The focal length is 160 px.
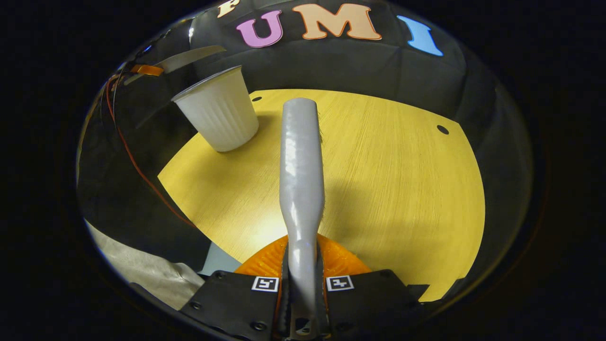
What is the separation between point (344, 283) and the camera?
0.06 metres

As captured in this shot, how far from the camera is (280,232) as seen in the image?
22.6 centimetres

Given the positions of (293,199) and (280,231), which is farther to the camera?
(280,231)

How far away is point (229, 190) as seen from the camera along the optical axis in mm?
284

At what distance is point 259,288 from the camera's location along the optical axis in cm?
6.0

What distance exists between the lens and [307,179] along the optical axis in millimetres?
105

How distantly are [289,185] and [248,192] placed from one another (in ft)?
0.62

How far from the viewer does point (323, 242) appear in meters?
0.11

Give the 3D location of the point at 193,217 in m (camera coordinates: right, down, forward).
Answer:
(-0.219, 0.076, 0.265)

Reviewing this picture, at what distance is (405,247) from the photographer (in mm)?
178

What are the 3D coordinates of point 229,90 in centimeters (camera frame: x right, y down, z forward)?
(-13.1, -20.4, 22.2)

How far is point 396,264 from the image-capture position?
167 millimetres

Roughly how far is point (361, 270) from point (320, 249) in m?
0.03

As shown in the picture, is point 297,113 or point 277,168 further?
point 277,168

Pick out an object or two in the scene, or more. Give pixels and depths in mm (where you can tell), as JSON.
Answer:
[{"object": "ribbed white bin", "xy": [218, 113], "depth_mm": 250}, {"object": "dustpan", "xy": [189, 56]}, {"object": "grey broom", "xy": [301, 166], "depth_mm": 107}, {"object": "pale cloth", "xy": [142, 270]}, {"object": "desktop", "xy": [393, 180]}]

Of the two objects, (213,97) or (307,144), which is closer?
(307,144)

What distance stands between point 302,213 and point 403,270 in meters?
0.20

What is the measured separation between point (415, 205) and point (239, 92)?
1.331 feet
